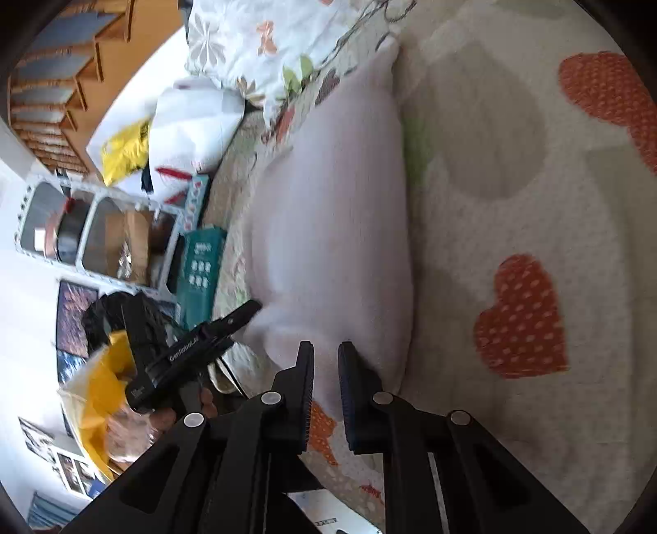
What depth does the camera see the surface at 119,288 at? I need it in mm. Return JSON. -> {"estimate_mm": 836}
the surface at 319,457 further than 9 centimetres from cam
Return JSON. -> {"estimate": true}
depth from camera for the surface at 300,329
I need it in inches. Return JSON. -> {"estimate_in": 6.3}
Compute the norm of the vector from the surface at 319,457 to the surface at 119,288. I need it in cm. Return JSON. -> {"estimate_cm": 112.0}
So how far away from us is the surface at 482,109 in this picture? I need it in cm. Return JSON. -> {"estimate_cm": 9.2}
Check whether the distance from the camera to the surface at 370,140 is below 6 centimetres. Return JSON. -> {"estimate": false}
